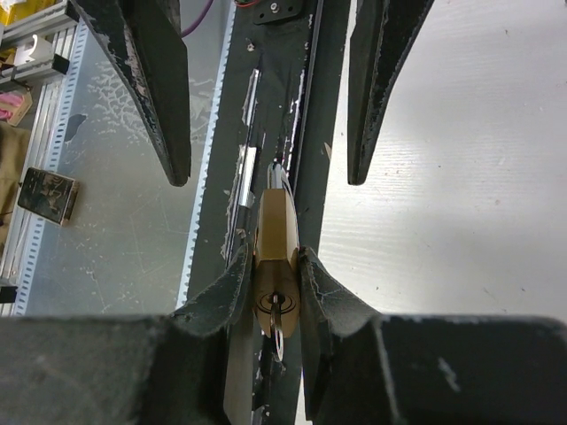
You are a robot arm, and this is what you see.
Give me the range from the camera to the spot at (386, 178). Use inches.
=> The camera is separated from the spot at (386, 178) by 12.8 inches.
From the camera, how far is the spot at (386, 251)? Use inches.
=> In this image, the depth of the spot at (386, 251) is roughly 12.4 inches.
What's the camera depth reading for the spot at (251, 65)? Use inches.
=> Relative to the camera, the spot at (251, 65) sits at a depth of 16.6 inches.
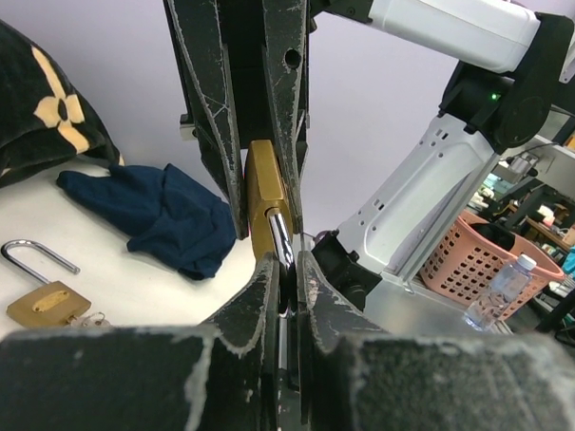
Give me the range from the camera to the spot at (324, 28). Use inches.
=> The camera is separated from the spot at (324, 28) by 24.8 inches.
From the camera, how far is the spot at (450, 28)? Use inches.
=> In this image, the depth of the spot at (450, 28) is roughly 12.4 inches.
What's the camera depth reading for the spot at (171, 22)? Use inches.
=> Relative to the camera, the spot at (171, 22) sits at a depth of 6.7 inches.
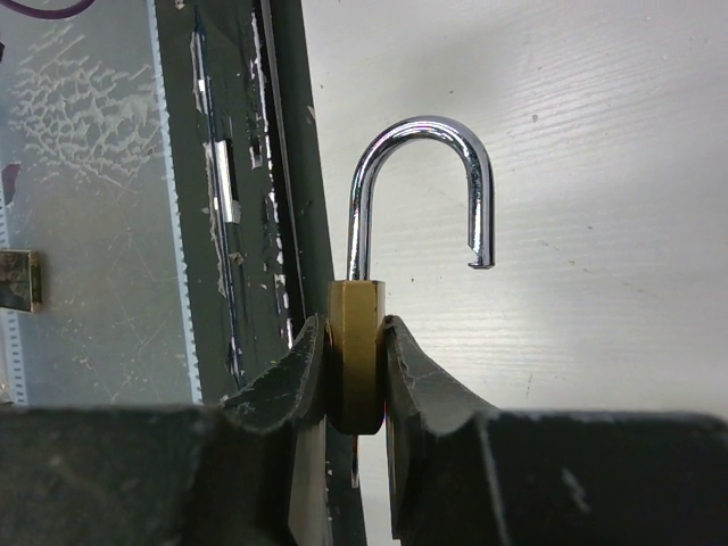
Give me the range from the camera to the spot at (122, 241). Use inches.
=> The camera is separated from the spot at (122, 241) by 17.9 inches.
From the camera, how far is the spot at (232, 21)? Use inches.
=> In this image, the depth of the spot at (232, 21) is roughly 14.2 inches.
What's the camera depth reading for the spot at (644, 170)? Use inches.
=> Relative to the camera, the spot at (644, 170) sits at a depth of 9.0 inches.
